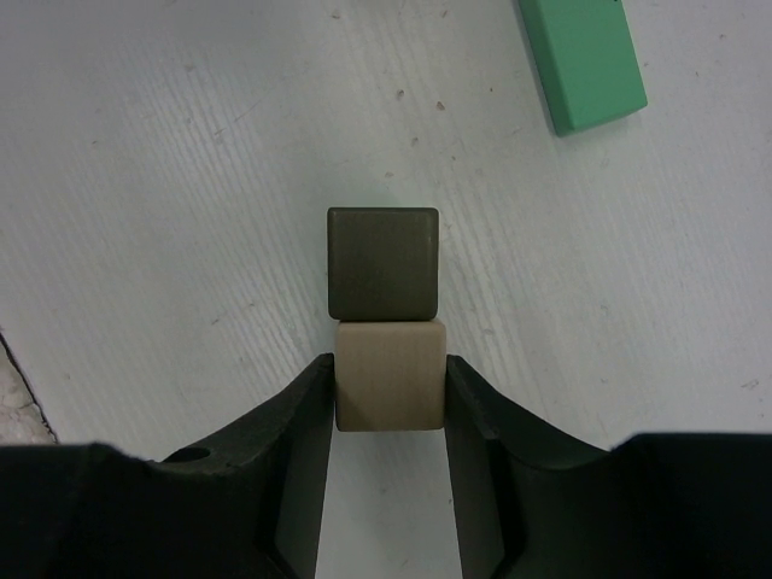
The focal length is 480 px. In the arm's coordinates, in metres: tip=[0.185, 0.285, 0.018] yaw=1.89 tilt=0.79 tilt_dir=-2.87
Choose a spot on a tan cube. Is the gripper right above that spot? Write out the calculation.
Tan cube: at (390, 374)
Spot straight below the gripper: (391, 354)
Gap right in the picture ≈ 0.000 m
Gap up in the picture ≈ -0.001 m
Picture right, in the arm's axes = (cos(yaw), sin(yaw)) = (cos(1.89), sin(1.89)) = (-0.314, 0.949)
Picture up, in the arm's axes = (-sin(yaw), cos(yaw)) = (-0.949, -0.314)
Move = gap right · picture right + gap up · picture up = 0.000 · (-0.314, 0.949) + (-0.001) · (-0.949, -0.314) = (0.001, 0.000) m
Goal = tip + move = (0.185, 0.285) + (0.001, 0.000) = (0.186, 0.285) m
Length of the move = √(0.001² + 0.000²) = 0.001 m
Lined up (within 0.02 m)? 0.001 < 0.02, so yes
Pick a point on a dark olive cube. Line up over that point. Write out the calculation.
Dark olive cube: at (381, 263)
Spot straight below the gripper: (391, 354)
Gap right in the picture ≈ -0.003 m
Gap up in the picture ≈ 0.028 m
Picture right, in the arm's axes = (cos(yaw), sin(yaw)) = (cos(1.89), sin(1.89)) = (-0.314, 0.949)
Picture up, in the arm's axes = (-sin(yaw), cos(yaw)) = (-0.949, -0.314)
Move = gap right · picture right + gap up · picture up = -0.003 · (-0.314, 0.949) + 0.028 · (-0.949, -0.314) = (-0.026, -0.012) m
Goal = tip + move = (0.185, 0.285) + (-0.026, -0.012) = (0.159, 0.273) m
Length of the move = √((-0.026)² + (-0.012)²) = 0.029 m
Lined up to begin with (within 0.02 m)? 0.029 ≥ 0.02, so no
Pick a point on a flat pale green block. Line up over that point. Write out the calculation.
Flat pale green block: at (582, 60)
Spot straight below the gripper: (391, 354)
Gap right in the picture ≈ 0.068 m
Gap up in the picture ≈ 0.098 m
Picture right, in the arm's axes = (cos(yaw), sin(yaw)) = (cos(1.89), sin(1.89)) = (-0.314, 0.949)
Picture up, in the arm's axes = (-sin(yaw), cos(yaw)) = (-0.949, -0.314)
Move = gap right · picture right + gap up · picture up = 0.068 · (-0.314, 0.949) + 0.098 · (-0.949, -0.314) = (-0.114, 0.034) m
Goal = tip + move = (0.185, 0.285) + (-0.114, 0.034) = (0.071, 0.319) m
Length of the move = √((-0.114)² + 0.034²) = 0.119 m
Lined up to begin with (within 0.02 m)? 0.119 ≥ 0.02, so no
